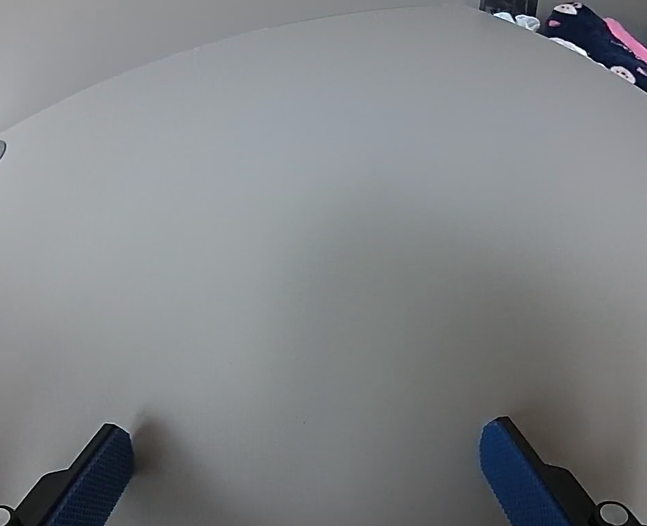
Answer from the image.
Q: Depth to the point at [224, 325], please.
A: About 5.3 inches.
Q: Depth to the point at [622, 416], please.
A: About 4.4 inches.
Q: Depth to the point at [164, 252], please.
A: About 6.2 inches.
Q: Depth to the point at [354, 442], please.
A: About 4.3 inches.
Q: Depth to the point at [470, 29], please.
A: About 14.8 inches.
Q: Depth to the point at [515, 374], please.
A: About 4.9 inches.
